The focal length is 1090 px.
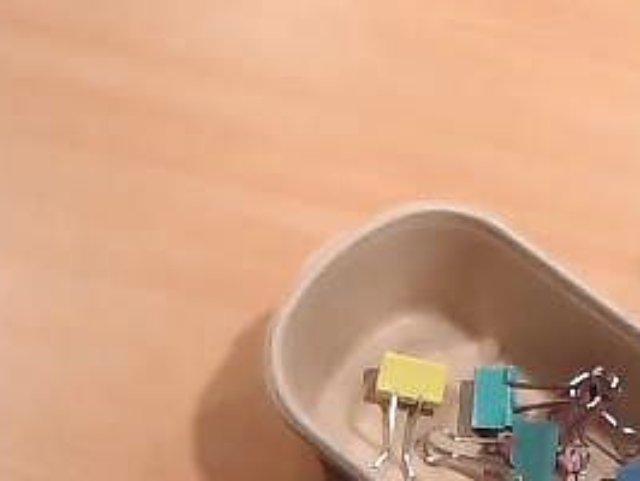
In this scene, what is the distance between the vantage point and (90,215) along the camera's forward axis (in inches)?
17.72

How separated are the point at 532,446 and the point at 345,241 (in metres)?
0.099

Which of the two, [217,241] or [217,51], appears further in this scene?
[217,51]

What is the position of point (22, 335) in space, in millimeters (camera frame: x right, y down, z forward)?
(-105, 34, 417)

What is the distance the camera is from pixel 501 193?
1.558 ft

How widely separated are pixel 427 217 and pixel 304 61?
5.46 inches

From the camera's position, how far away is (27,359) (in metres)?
0.412

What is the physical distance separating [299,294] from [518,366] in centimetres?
9.6

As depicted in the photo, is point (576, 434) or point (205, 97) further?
point (205, 97)

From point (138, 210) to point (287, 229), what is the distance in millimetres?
59

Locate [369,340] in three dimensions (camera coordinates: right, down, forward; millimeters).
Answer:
(19, 38, 416)

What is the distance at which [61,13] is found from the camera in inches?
20.11

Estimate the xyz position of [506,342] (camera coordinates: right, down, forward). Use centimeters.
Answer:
(7.2, 4.0, 41.8)

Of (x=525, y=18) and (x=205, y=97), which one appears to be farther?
(x=525, y=18)

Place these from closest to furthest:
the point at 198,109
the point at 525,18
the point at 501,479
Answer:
the point at 501,479
the point at 198,109
the point at 525,18

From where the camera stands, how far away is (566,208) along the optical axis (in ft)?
1.553

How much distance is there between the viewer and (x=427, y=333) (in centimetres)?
42.5

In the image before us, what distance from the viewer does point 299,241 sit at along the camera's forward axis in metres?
0.451

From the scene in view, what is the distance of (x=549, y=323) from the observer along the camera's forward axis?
40.3cm

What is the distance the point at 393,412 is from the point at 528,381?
0.174 feet

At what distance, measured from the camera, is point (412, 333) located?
1.389 ft

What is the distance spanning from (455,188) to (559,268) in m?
0.095

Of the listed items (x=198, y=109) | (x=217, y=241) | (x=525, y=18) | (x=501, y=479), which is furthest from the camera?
(x=525, y=18)
